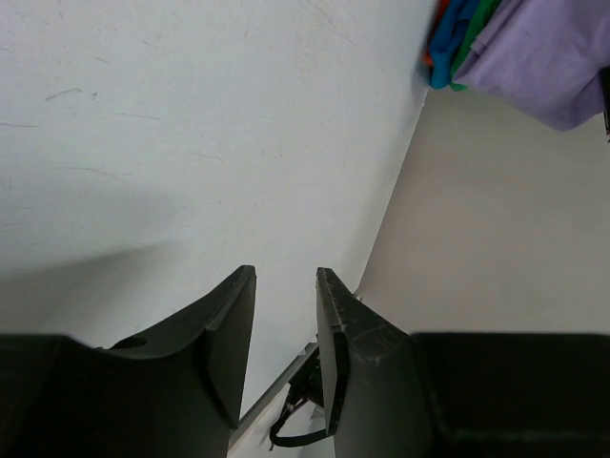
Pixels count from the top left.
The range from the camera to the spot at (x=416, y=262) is 0.78 m.
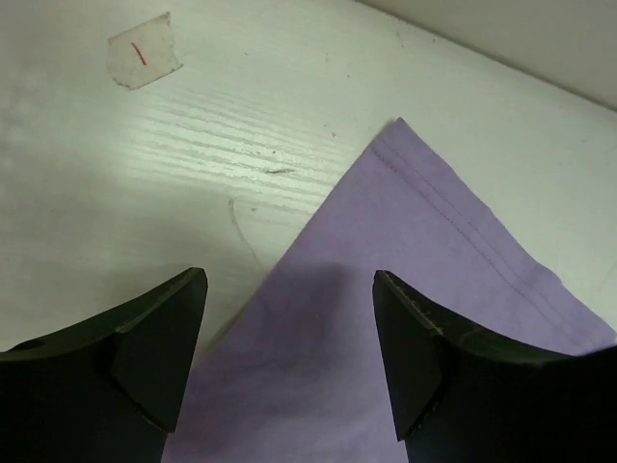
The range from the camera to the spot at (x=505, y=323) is 0.20 m.
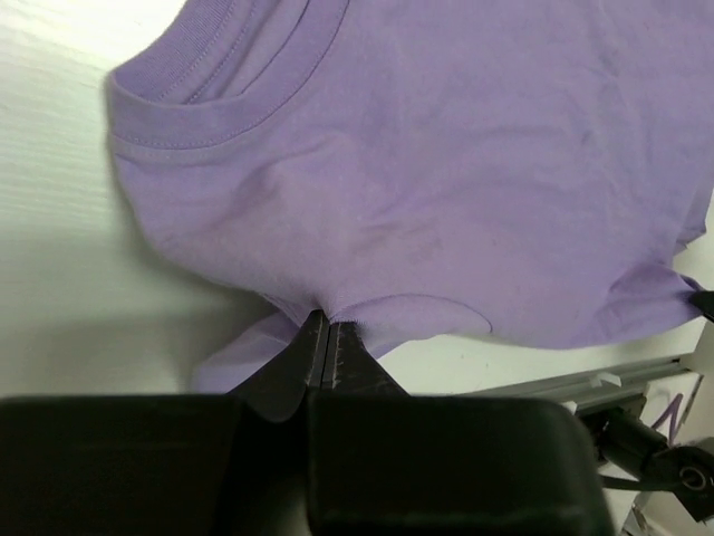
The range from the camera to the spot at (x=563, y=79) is 0.31 m.
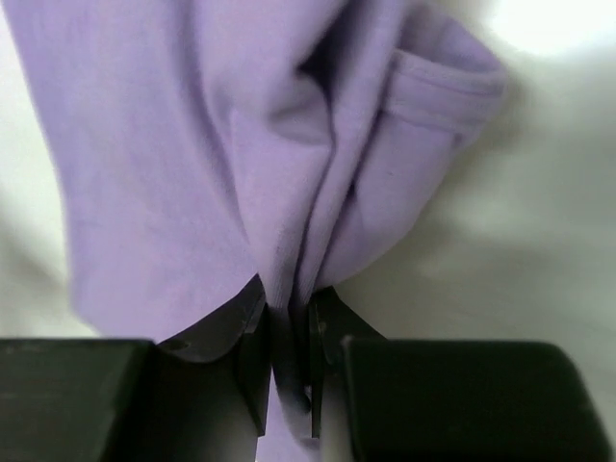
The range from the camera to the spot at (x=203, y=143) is 0.16 m.
